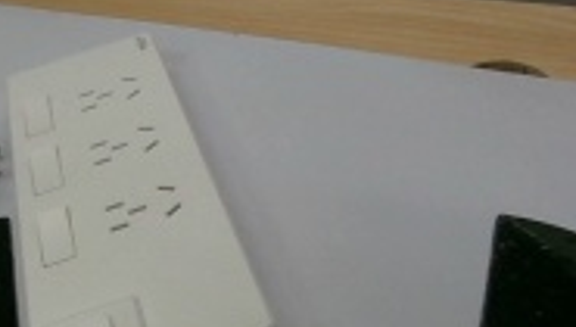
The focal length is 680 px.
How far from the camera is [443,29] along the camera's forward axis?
42.2 cm

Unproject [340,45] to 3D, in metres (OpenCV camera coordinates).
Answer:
(0.030, -0.071, 0.424)

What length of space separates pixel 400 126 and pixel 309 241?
81mm

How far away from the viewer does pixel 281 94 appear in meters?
0.36

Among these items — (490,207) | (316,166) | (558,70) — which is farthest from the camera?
(558,70)

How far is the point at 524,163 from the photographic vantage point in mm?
306

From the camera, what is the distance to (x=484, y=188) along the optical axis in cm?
29.7

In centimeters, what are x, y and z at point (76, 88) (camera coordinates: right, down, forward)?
(-11.0, -3.9, 34.2)

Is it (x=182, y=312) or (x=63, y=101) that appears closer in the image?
(x=182, y=312)

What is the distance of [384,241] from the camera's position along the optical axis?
11.08 inches

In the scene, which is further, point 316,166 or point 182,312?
point 316,166

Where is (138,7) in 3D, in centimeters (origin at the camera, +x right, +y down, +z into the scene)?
(-10.9, -11.2, 48.8)

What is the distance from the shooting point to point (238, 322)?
22.9 cm

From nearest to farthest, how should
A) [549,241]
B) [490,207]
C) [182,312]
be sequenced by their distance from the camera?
1. [549,241]
2. [182,312]
3. [490,207]

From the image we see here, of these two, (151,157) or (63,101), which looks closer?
(151,157)

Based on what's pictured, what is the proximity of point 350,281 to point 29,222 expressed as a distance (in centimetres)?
13.5

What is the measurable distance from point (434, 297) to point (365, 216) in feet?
0.16

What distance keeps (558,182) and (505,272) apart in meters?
0.21

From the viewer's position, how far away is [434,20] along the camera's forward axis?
1.414 ft

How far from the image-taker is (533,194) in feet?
0.96

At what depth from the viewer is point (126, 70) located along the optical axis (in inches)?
13.77

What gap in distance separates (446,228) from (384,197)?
0.03 m

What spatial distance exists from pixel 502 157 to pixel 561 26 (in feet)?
0.46
